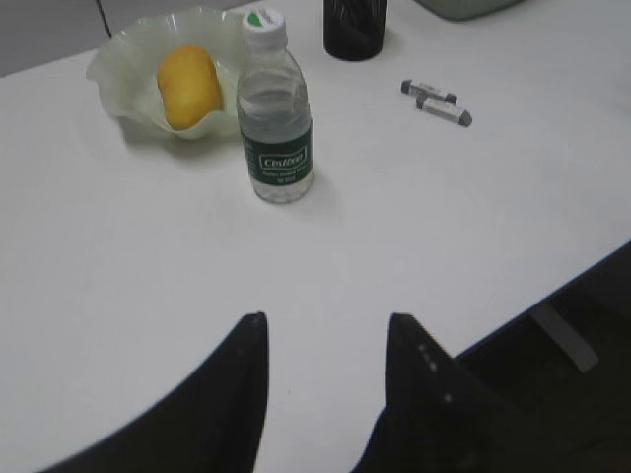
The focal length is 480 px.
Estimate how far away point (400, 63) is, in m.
0.597
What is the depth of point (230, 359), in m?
0.093
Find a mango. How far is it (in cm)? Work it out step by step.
Position in the image: (189, 88)
Edges: (160, 92), (217, 78)
Span in pixels = √((217 − 160)² + (92 − 78)²) = 59 px
Physical span ≈ 6.0 cm
Distance from the camera = focal length × physical span / span in pixels = 480 × 6.0 / 59 = 48.8 cm
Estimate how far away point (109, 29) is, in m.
0.621
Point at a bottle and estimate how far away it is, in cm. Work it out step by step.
Position in the image: (272, 103)
Edges: (238, 110), (306, 101)
Span in pixels = √((306 − 238)² + (110 − 101)²) = 69 px
Physical span ≈ 5.5 cm
Distance from the camera = focal length × physical span / span in pixels = 480 × 5.5 / 69 = 38.3 cm
